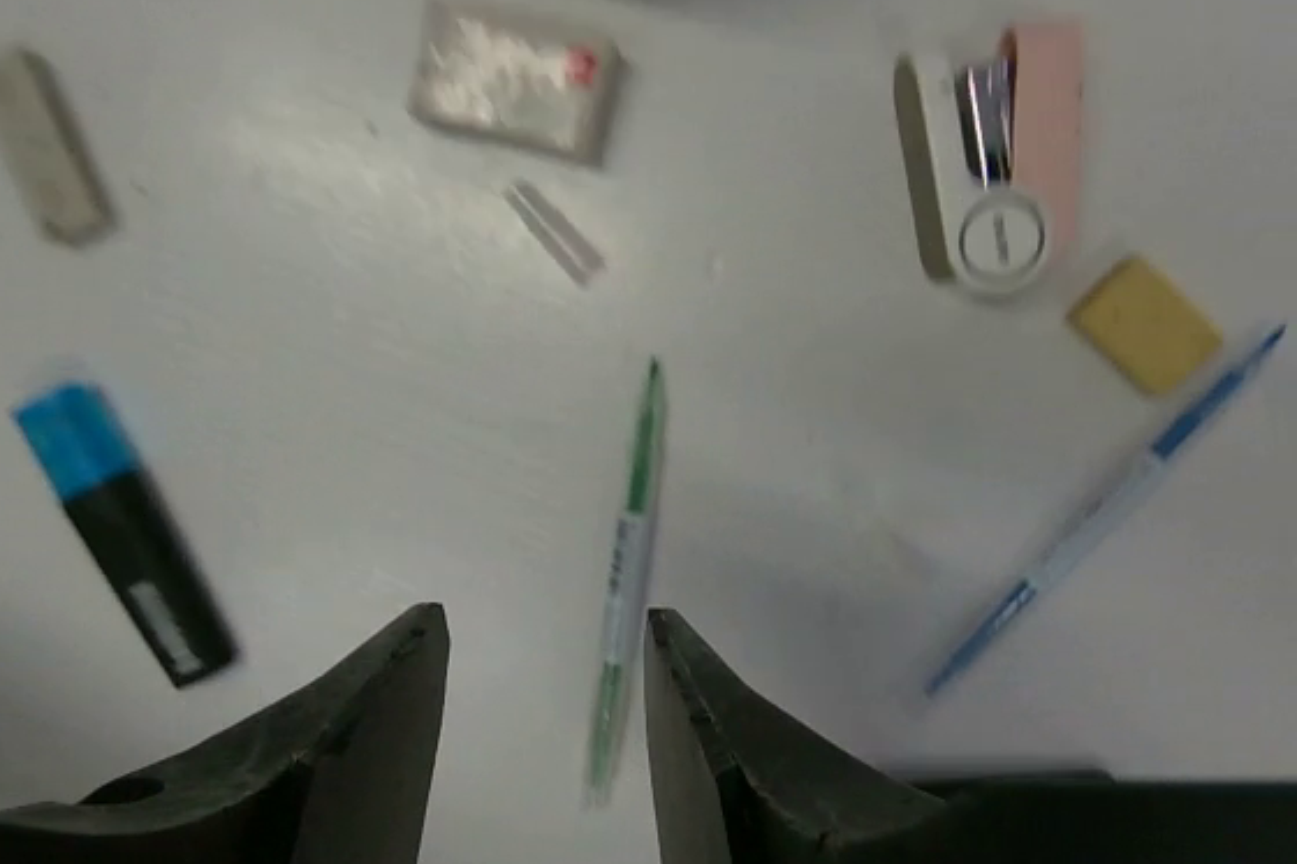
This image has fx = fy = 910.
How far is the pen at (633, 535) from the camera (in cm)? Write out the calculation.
Physical size ≈ 14.6 cm
Edge pixels: (597, 802), (657, 359)
Size in pixels = √((657 - 597)² + (802 - 359)²) = 447 px
Depth = focal length · physical size / size in pixels = 910 · 14.6 / 447 = 29.7 cm
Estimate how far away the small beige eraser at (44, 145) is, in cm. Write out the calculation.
Physical size ≈ 2.3 cm
Edge pixels: (5, 163), (77, 132)
Size in pixels = √((77 - 5)² + (163 - 132)²) = 78 px
Depth = focal length · physical size / size in pixels = 910 · 2.3 / 78 = 26.8 cm
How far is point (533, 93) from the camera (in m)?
0.245
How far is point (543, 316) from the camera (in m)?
0.271
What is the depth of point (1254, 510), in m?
0.255
